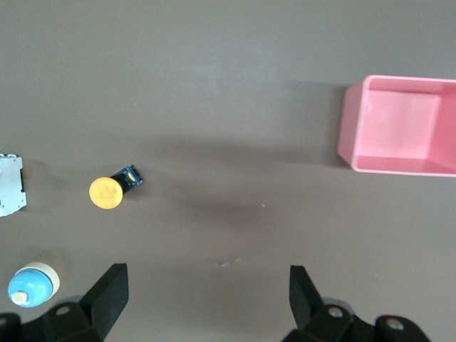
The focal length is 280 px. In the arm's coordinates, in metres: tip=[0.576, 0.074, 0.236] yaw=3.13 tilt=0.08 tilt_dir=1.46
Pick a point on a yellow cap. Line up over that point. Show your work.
Yellow cap: at (105, 192)
Spot straight below the gripper: (221, 181)
Error right in the image ~ -0.134 m
Error up in the image ~ 0.007 m (measured in the arm's xy plane; from this camera angle, the point appears below the landing spot)
Image right, in the arm's axes = (cos(yaw), sin(yaw)) = (cos(3.13), sin(3.13)) = (-1.000, 0.012)
Image up, in the arm's axes = (-sin(yaw), cos(yaw)) = (-0.012, -1.000)
Move = error right * image right + error up * image up = -0.134 * (-1.000, 0.012) + 0.007 * (-0.012, -1.000) = (0.134, -0.009) m
Goal = tip + move = (0.576, 0.074) + (0.134, -0.009) = (0.710, 0.065) m
Distance to move = sqrt(0.134**2 + (-0.009)**2) = 0.134 m
Lined up before moving (within 0.02 m)? 0.134 >= 0.02, so no
